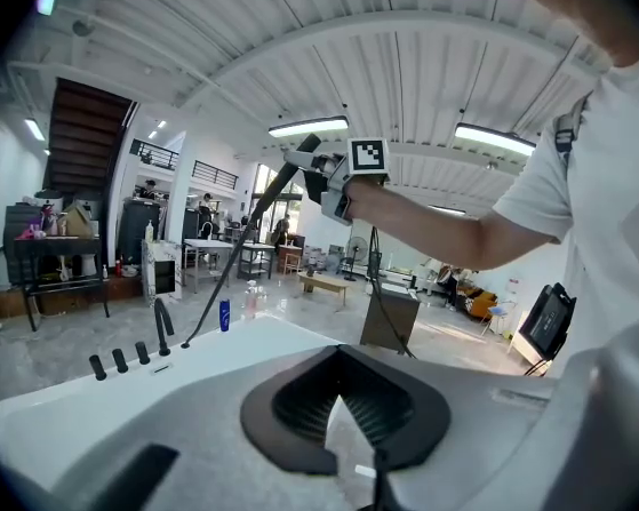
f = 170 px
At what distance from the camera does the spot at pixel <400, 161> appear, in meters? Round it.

2.97 meters.

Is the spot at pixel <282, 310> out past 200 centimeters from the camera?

Yep.

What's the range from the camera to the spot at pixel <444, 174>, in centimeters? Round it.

286 centimeters.

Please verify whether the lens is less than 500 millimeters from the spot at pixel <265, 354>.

Nope.

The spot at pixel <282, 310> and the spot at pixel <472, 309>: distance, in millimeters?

4137 millimeters.

